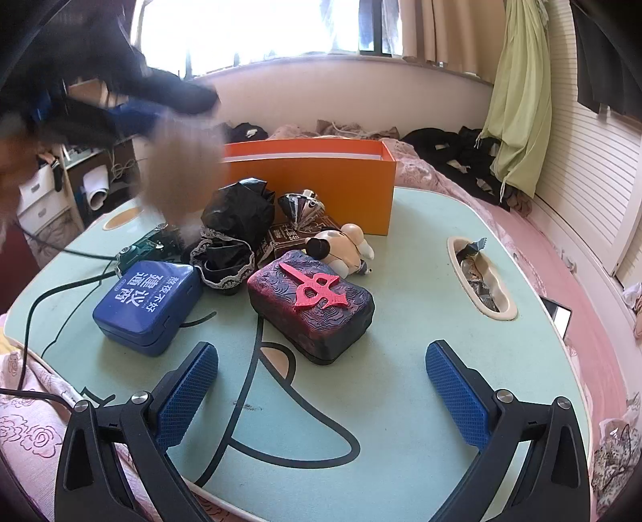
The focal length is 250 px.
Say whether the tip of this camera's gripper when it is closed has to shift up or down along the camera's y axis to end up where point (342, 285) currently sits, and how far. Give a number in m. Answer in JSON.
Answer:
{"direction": "up", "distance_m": 0.030}

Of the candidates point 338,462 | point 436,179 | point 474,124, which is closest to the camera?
point 338,462

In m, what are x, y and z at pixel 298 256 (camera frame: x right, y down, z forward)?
(-0.012, -0.009, 0.135)

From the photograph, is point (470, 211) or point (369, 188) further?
point (470, 211)

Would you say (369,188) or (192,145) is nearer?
(192,145)

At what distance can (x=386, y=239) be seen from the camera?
20.8 cm

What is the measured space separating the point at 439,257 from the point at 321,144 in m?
0.201

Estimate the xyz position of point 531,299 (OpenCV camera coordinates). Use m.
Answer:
(0.163, 0.021, 0.139)

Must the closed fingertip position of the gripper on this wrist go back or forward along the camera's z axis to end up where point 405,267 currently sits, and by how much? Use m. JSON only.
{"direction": "forward", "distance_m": 0.045}

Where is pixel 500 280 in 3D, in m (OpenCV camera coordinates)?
(0.142, 0.006, 0.157)

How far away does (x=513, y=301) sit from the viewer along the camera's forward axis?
0.138 meters

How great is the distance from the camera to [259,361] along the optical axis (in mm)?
115

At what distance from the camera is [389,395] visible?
0.098 meters

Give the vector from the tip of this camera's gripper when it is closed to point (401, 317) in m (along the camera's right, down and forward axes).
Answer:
(0.046, -0.011, 0.007)

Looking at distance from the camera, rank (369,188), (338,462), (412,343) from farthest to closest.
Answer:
(369,188) → (412,343) → (338,462)

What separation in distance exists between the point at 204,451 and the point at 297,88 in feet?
5.121

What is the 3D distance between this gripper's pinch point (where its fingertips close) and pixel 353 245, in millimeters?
59

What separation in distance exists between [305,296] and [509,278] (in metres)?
0.170

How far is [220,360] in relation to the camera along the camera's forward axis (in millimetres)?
114

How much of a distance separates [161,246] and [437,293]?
210 millimetres

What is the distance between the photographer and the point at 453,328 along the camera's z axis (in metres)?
0.127

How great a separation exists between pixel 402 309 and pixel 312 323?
6.5cm

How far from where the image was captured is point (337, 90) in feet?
3.655

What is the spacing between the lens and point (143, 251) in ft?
0.519

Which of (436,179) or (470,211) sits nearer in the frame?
(470,211)

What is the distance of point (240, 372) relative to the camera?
0.357 feet

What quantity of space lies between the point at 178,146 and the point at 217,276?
7.9cm
